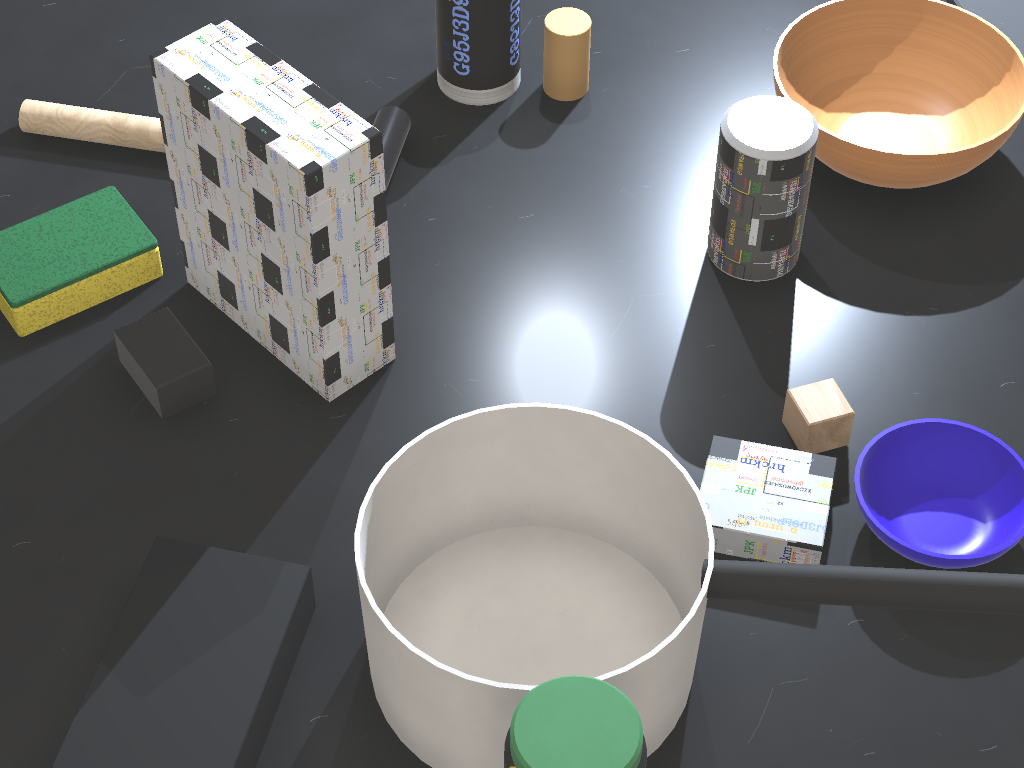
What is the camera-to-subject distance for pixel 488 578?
1179mm

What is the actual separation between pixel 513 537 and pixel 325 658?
0.469 feet

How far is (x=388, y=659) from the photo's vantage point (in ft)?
3.436

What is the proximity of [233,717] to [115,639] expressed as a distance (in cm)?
9.0

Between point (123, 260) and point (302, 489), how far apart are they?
8.88 inches

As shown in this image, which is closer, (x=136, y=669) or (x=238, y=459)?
(x=136, y=669)

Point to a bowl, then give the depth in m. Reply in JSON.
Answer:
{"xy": [942, 492], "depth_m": 1.226}

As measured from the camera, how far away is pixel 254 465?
1244mm

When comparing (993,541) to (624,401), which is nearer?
(993,541)

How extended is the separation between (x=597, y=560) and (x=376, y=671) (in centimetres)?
17.3

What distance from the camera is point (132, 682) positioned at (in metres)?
1.081

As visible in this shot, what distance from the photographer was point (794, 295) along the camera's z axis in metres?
1.350

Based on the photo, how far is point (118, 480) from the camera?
1235 mm

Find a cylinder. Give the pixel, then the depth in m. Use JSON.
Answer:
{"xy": [566, 53], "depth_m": 1.457}

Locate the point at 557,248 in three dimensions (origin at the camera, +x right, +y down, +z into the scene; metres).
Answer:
(0.033, -0.098, 1.381)

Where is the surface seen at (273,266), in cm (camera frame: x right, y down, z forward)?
(-15.4, -7.6, 123.2)

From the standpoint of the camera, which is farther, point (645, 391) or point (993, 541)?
point (645, 391)

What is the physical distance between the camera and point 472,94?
1.480m

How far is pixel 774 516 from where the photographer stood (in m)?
1.184
